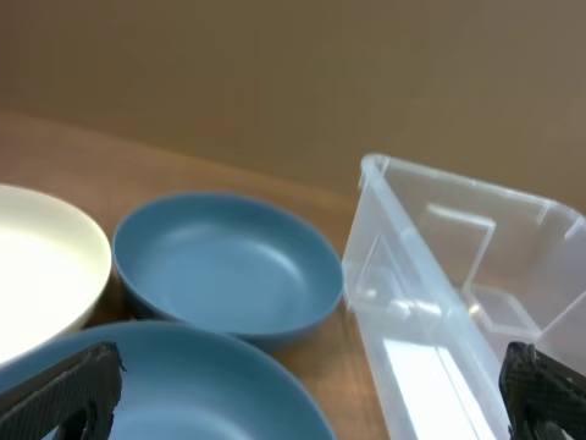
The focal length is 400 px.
Input: What's the straight-line gap from fingertip to the container at <481, 268> (centimeters)? No need to be exact.
Output: 42 cm
Input: Camera view: the blue bowl at <230, 269> left or right of the gripper?
Output: left
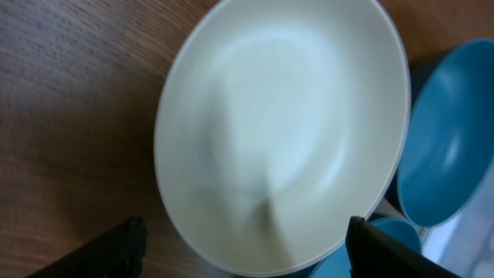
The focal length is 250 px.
Input: What's the straight-line gap from fingertip to the blue bowl at <448, 150> (centimeters)? No need to be exact.
Output: 34 cm
Input: Camera view: the white bowl at <282, 122> left or right of the gripper?
Output: right
